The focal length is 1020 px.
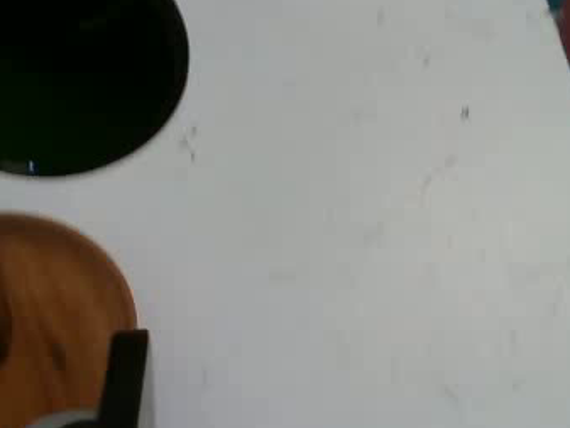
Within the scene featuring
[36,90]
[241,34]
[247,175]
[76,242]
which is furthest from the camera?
[241,34]

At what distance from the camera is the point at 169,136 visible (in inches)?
23.54

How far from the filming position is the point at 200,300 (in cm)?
52.3

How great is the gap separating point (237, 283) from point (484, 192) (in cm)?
15.0

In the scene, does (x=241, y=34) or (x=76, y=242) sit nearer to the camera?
(x=76, y=242)

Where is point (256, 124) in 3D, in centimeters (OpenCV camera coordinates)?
(-1.7, -5.3, 60.7)

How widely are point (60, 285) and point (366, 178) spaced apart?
184 mm

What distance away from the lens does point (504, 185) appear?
0.582 meters

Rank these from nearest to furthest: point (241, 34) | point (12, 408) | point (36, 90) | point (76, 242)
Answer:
point (36, 90)
point (12, 408)
point (76, 242)
point (241, 34)

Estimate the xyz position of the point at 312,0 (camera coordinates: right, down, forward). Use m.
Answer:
(0.018, -0.142, 0.683)

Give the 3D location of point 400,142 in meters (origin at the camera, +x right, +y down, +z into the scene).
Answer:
(0.066, -0.041, 0.600)

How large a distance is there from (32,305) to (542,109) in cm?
32.0

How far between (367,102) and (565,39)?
2.159 ft

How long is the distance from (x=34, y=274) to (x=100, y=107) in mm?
192

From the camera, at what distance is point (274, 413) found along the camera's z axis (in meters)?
0.484

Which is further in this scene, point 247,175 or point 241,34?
point 241,34

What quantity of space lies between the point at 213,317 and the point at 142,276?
45 mm

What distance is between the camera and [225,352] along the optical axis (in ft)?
1.650

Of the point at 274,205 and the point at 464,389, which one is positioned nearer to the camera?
the point at 464,389

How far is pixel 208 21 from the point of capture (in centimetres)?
66.7

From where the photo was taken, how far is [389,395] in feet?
1.616

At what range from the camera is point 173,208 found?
0.562 meters

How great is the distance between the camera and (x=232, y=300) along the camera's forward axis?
0.523 m
